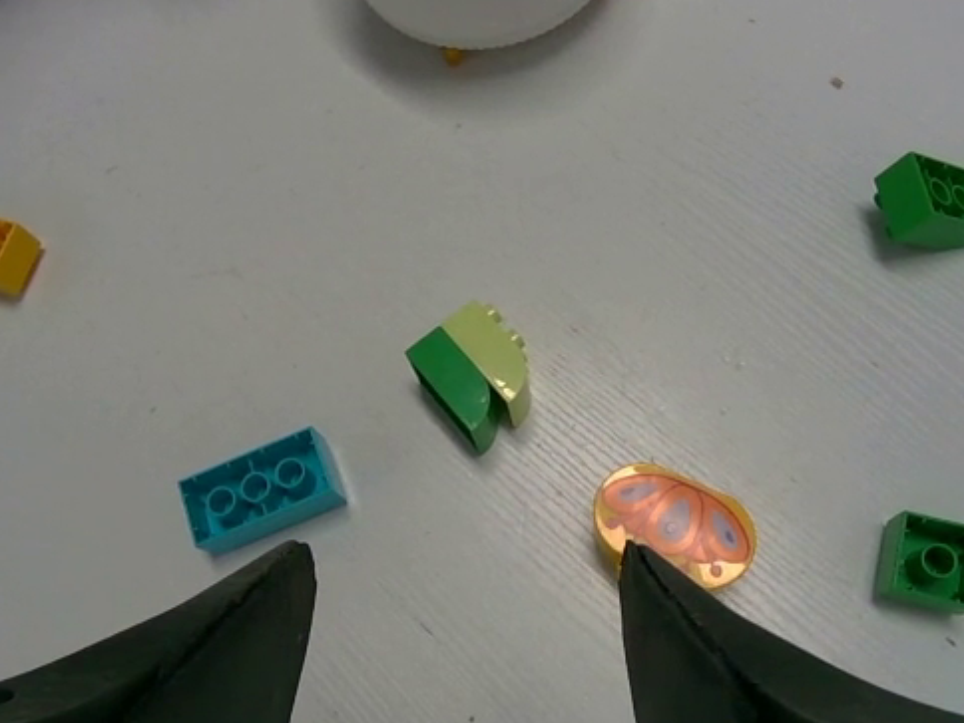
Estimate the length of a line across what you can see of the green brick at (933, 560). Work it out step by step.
True size ~ 3.4 cm
Edges: (924, 606), (942, 520)
Apparent size = sqrt((942 - 924)**2 + (606 - 520)**2) = 88 px
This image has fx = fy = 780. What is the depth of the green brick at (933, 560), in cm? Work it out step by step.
Depth = focal length * true size / apparent size = 780 * 3.4 / 88 = 30.1 cm
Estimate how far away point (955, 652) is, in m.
0.303
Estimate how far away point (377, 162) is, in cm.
39.6
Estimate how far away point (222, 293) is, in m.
0.387
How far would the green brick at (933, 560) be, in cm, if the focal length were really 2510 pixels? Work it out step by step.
Depth = focal length * true size / apparent size = 2510 * 3.4 / 88 = 97.0 cm
